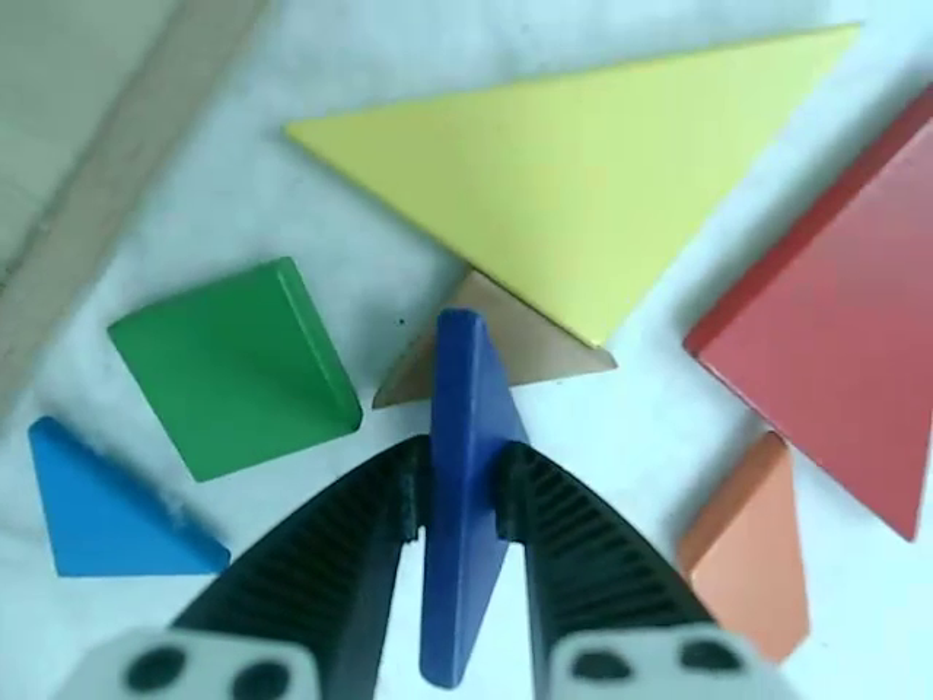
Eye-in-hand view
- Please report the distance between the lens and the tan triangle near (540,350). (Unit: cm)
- I'd estimate 12.3 cm.
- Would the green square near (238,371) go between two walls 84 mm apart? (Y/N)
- Y
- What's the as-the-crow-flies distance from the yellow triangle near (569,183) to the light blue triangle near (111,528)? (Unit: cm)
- Roughly 11.0 cm in a straight line.
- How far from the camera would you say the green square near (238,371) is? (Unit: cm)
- Its depth is about 12.0 cm.
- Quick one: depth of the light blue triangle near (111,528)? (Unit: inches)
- It's 5.2 in away.
